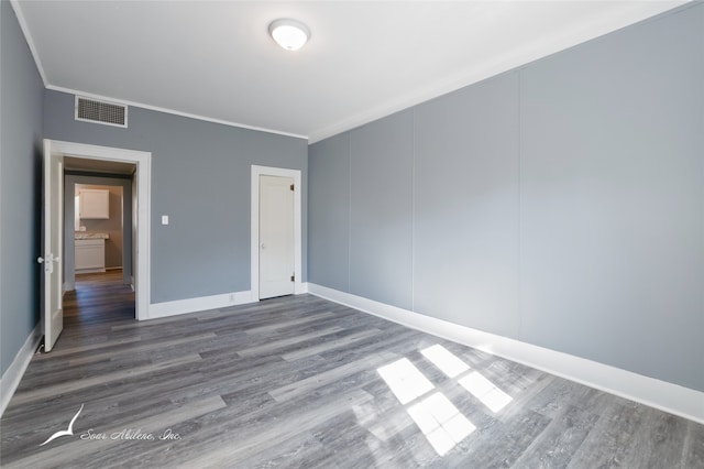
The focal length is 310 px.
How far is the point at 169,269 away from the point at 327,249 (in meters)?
2.32

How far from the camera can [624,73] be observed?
2.33 meters

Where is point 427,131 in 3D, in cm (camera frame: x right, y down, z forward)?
(89, -121, 371)

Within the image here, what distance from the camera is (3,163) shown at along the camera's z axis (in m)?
2.14

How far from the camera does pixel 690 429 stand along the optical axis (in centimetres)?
195

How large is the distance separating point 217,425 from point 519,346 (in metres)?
2.59

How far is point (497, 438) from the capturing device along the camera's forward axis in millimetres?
1884

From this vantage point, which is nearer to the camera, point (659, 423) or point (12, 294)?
point (659, 423)

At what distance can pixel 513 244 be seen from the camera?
116 inches

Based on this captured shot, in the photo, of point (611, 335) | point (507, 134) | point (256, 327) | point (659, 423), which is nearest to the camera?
point (659, 423)

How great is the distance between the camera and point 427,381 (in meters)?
2.57

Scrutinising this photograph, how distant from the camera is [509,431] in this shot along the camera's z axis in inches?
76.9

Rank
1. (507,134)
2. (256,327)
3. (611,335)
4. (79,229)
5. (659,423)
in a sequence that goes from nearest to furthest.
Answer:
(659,423) → (611,335) → (507,134) → (256,327) → (79,229)

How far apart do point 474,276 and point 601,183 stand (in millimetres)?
1342

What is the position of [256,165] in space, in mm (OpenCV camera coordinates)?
(-1546, -1117, 5098)

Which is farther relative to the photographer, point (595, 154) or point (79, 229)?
point (79, 229)

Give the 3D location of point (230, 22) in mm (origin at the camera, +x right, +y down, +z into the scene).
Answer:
(-941, -1639, 2430)

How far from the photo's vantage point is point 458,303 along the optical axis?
11.2ft

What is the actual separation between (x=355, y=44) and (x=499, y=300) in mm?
2699

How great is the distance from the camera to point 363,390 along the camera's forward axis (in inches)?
95.7

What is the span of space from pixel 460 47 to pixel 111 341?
180 inches

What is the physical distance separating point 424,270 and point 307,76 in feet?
8.28

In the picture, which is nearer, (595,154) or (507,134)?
(595,154)
